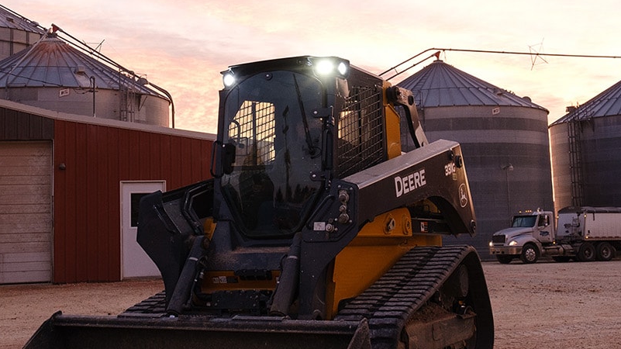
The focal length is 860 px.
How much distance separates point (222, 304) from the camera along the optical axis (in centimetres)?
779

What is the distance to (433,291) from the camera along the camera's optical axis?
315 inches

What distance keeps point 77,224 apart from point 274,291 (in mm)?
16354

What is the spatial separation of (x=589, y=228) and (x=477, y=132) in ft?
22.1

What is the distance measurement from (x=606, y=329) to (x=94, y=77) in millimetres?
24084

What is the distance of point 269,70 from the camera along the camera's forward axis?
846cm

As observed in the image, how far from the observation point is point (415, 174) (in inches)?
351

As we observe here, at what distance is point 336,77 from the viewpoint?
26.9 ft

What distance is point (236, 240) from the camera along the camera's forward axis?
8.27 m

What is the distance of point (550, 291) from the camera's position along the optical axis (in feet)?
66.8

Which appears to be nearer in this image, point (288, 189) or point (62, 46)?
point (288, 189)

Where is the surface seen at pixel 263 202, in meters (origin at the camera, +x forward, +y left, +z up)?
(8.19, 0.45, -0.27)

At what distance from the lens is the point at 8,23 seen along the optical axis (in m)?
38.2

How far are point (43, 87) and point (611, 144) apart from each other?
2871 cm

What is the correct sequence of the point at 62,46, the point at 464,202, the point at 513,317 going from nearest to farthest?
the point at 464,202
the point at 513,317
the point at 62,46

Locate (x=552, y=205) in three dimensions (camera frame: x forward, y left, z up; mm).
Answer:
(41487, -11519, -1433)

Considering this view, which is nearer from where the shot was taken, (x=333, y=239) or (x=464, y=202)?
(x=333, y=239)

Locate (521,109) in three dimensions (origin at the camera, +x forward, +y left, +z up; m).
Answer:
(40.78, -9.95, 3.08)

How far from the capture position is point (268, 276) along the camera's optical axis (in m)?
7.86

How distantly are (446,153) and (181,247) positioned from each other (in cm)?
330

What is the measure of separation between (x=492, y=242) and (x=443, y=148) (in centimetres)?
2785

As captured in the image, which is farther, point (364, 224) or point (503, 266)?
point (503, 266)

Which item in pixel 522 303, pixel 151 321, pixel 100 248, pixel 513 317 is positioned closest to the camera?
pixel 151 321
